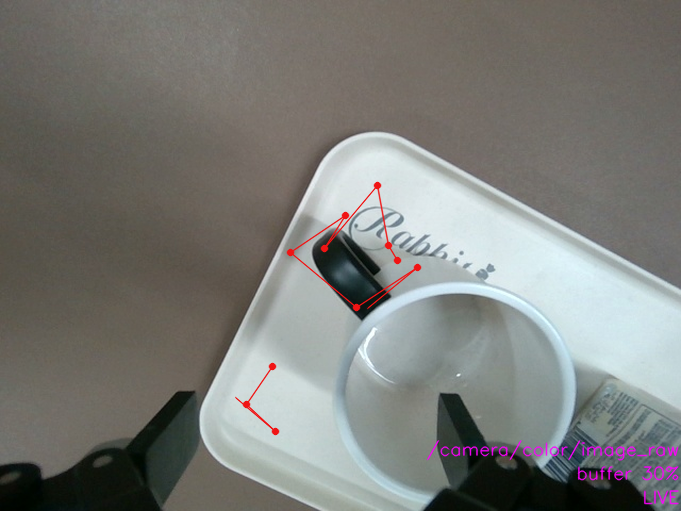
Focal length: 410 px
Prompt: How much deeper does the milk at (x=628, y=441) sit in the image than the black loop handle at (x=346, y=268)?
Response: Roughly 48 millimetres

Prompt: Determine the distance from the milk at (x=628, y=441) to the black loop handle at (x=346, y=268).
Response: Roughly 183 millimetres

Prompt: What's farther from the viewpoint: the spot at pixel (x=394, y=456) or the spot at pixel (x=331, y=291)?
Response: The spot at pixel (x=331, y=291)

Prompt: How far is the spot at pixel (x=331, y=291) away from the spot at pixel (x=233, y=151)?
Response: Roughly 96 millimetres

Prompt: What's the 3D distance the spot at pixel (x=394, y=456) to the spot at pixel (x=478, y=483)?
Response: Roughly 93 millimetres

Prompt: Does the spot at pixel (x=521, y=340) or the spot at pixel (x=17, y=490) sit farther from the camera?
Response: The spot at pixel (x=521, y=340)

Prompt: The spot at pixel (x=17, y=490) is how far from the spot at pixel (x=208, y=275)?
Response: Roughly 154 millimetres

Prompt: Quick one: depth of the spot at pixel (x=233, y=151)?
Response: Roughly 229 millimetres

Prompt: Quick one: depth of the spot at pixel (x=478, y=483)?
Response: Roughly 96 millimetres

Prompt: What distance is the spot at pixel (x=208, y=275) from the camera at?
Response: Roughly 241 millimetres

